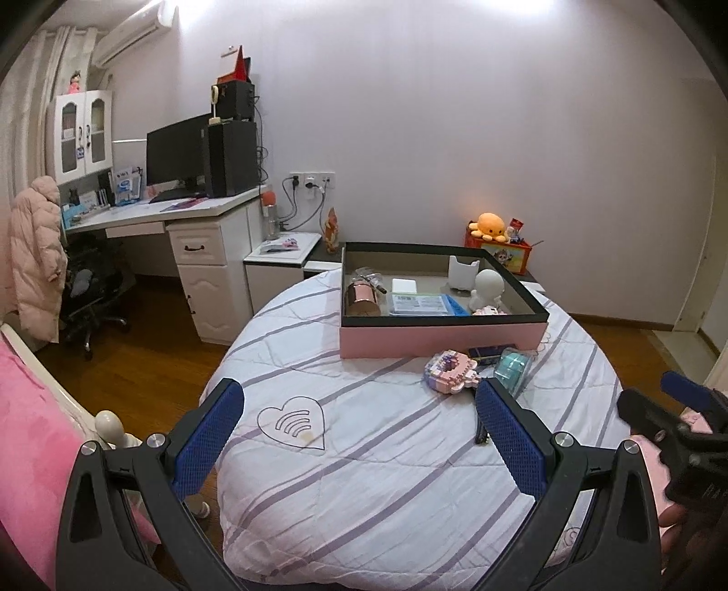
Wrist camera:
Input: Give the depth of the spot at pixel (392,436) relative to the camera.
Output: Around 23.5 cm.
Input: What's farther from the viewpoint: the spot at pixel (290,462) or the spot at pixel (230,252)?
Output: The more distant is the spot at pixel (230,252).
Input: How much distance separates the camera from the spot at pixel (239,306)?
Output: 126.5 cm.
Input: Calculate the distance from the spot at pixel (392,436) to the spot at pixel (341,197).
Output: About 137.9 cm.
